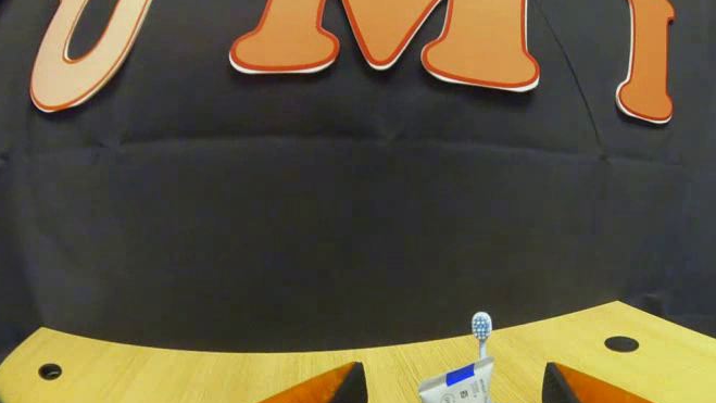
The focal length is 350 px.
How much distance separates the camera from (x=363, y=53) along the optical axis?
0.385m

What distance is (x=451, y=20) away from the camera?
14.98 inches

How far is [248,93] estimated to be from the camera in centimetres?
38.5

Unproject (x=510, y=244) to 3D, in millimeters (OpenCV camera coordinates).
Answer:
(226, 75, 481)

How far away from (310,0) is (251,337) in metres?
0.509

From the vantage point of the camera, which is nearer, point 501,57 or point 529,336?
point 501,57

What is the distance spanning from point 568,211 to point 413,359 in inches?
14.24

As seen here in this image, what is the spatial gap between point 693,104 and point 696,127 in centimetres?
6.1

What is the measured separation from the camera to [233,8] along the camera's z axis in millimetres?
356

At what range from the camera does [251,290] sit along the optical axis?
441 mm

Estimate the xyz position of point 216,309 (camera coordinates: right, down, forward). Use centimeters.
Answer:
(-20.5, 16.1, 43.7)

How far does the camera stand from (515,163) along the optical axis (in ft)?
1.466

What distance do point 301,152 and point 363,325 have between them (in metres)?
0.290

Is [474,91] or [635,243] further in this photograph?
[635,243]

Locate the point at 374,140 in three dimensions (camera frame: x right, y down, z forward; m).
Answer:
(0.018, -0.084, 0.419)

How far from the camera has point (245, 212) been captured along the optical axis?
41.8cm

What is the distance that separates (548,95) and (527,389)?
47.5cm

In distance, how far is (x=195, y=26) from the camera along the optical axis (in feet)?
1.165

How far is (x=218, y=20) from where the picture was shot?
35.7cm

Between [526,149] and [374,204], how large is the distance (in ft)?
0.762
